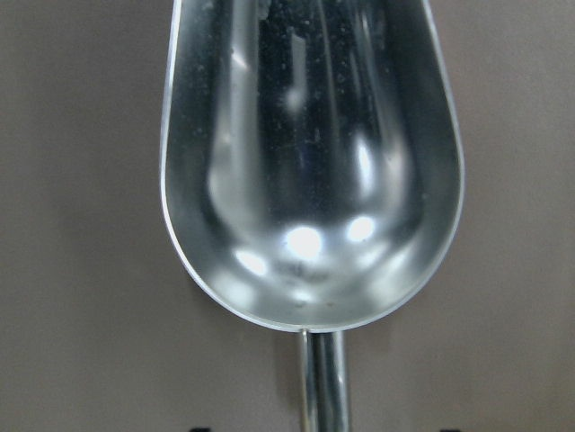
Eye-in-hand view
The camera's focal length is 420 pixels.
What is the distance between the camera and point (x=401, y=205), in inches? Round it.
7 inches
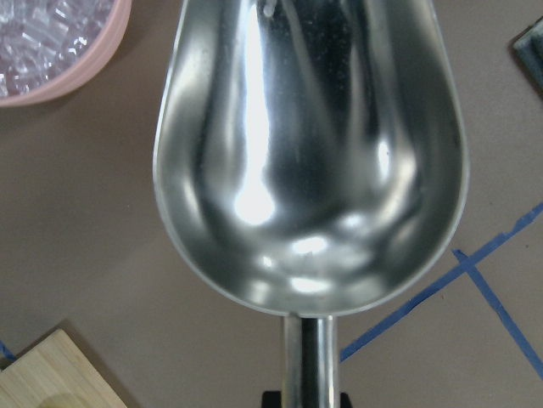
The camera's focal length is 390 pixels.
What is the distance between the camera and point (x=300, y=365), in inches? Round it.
4 inches
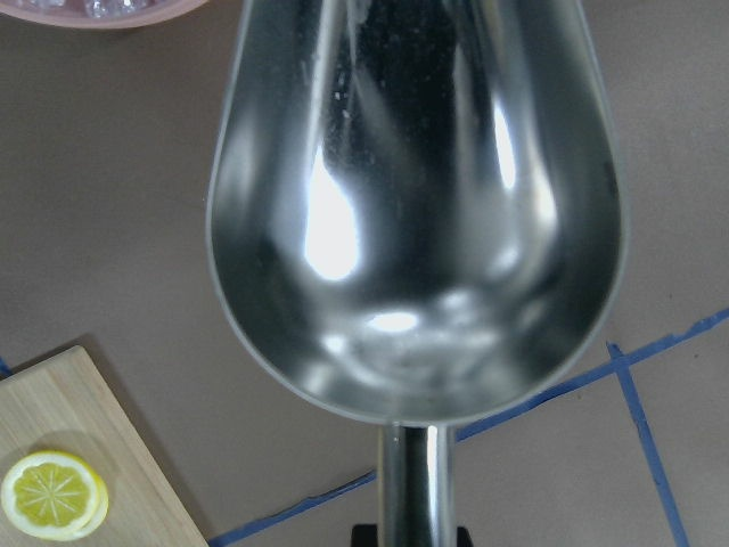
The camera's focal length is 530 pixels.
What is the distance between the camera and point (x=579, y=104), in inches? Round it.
5 inches
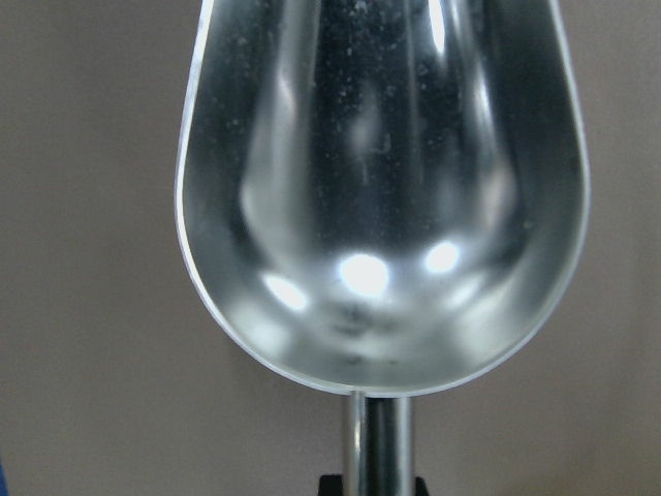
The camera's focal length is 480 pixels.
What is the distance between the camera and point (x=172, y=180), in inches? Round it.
7 inches
